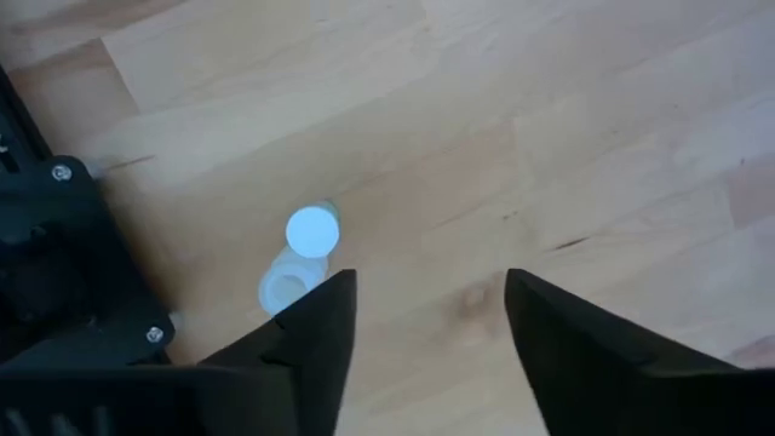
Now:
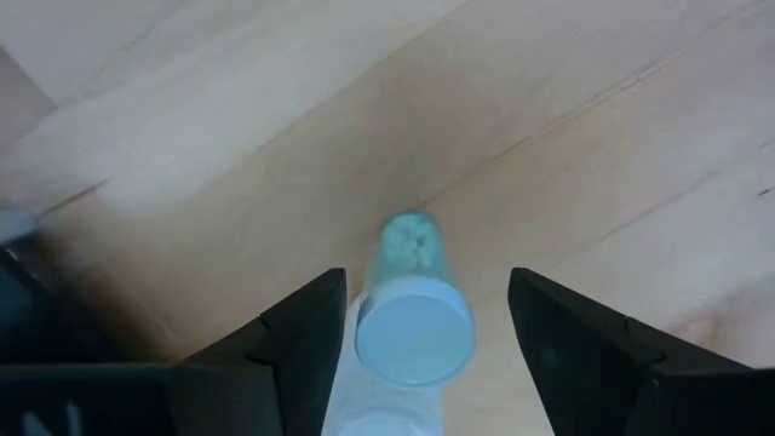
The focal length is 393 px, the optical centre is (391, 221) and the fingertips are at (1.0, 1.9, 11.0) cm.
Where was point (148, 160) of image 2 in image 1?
[184, 149]
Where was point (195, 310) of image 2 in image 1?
[184, 242]
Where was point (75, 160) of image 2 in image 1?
[141, 142]
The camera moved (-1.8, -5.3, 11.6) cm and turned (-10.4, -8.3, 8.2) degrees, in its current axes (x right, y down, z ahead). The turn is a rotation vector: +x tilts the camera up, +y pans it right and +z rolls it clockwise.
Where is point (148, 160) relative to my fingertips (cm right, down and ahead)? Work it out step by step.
In image 1: (184, 149)
Lens distortion: small
Corrected for the turn = (184, 149) rotated by (10.4, 8.3, -8.2) degrees = (232, 106)
Shift in x = 232 - 148 = 84 px
Pixels from centre = 232 - 391 = -159 px
Depth = (focal length × move right - pixels from centre × move ahead) / shift = (393 × (-1.8) - (-159) × 11.6) / 84 = (-707.4 - (-1844.4)) / 84 = 1137 / 84 = 13.5 cm
Right of the camera = (x - centre x) × depth / focal length = (148 - 391) × 13.5 / 393 = -8.3 cm
Down from the camera = (y - centre y) × depth / focal length = (160 - 221) × 13.5 / 393 = -2.1 cm
Offset = (right, down, depth) - fingertips = (-8.3, -2.1, 13.5) - (1.0, 1.9, 11.0) = (-9.3, -4.0, 2.5) cm
If I closed now, would that point be between the fingertips? no
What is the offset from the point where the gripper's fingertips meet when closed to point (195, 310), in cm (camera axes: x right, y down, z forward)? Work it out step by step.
In image 1: (184, 242)
Lens distortion: small
Corrected for the turn = (184, 242) rotated by (10.4, 8.3, -8.2) degrees = (252, 195)
Shift in y = 195 - 310 = -115 px
Pixels from centre = 195 - 221 = -26 px
Depth = (focal length × move down - pixels from centre × move ahead) / shift = (393 × (-5.3) - (-26) × 11.6) / (-115) = (-2082.9 - (-301.6)) / (-115) = -1781.3 / (-115) = 15.5 cm
Right of the camera = (x - centre x) × depth / focal length = (195 - 391) × 15.5 / 393 = -7.7 cm
Down from the camera = (y - centre y) × depth / focal length = (310 - 221) × 15.5 / 393 = 3.5 cm
Offset = (right, down, depth) - fingertips = (-7.7, 3.5, 15.5) - (1.0, 1.9, 11.0) = (-8.7, 1.6, 4.5) cm
If I closed now, would that point be between the fingertips? no
